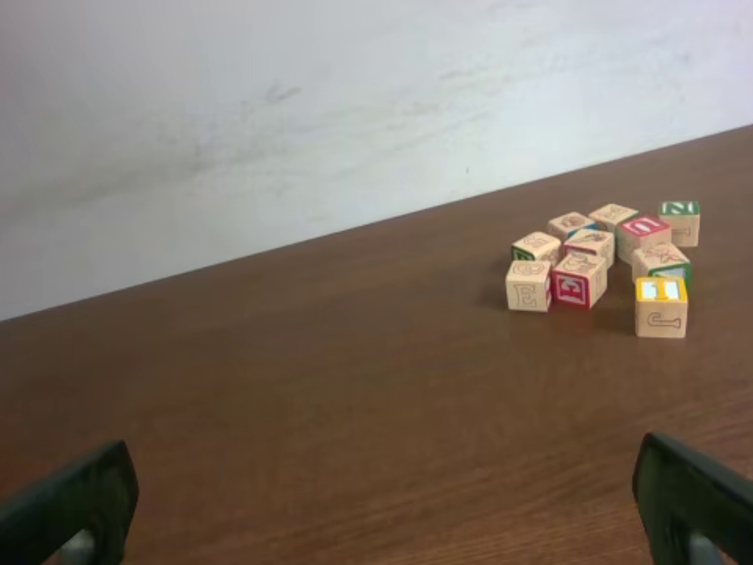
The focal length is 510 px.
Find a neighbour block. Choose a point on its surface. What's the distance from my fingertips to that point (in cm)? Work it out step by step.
Where the fingertips would meet: pixel (384, 464), depth ≈ 9.5 cm
Neighbour block: pixel (661, 291), depth ≈ 34.2 cm
Ahead = object depth - fingertip depth = 34.2 - 9.5 = 24.7 cm
Right of the fingertips ≈ 18.4 cm
Down from the fingertips ≈ -2.9 cm
Total distance = sqrt(ahead^2 + right^2 + down^2) = sqrt(24.7^2 + 18.4^2 + (-2.9)^2) = 30.9 cm
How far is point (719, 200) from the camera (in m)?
0.49
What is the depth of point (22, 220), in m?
0.58
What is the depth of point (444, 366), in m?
0.37
